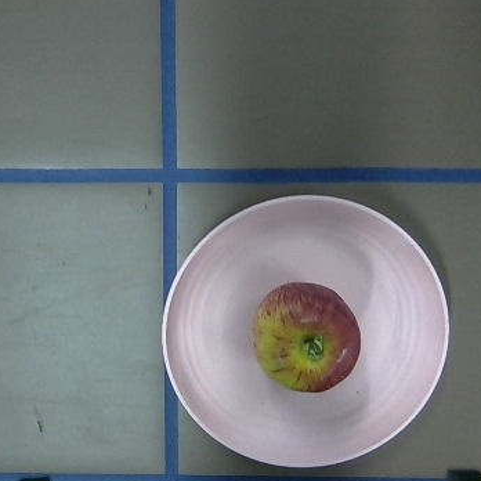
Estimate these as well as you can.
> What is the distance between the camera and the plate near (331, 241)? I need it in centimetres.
About 45.5 cm from the camera.
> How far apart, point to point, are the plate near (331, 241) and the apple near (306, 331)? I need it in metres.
Roughly 0.084 m in a straight line.
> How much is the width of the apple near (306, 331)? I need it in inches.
The apple near (306, 331): about 2.6 in.
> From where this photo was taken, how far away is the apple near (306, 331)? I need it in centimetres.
The depth is 40.1 cm.
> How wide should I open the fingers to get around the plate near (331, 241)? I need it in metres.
Approximately 0.200 m.
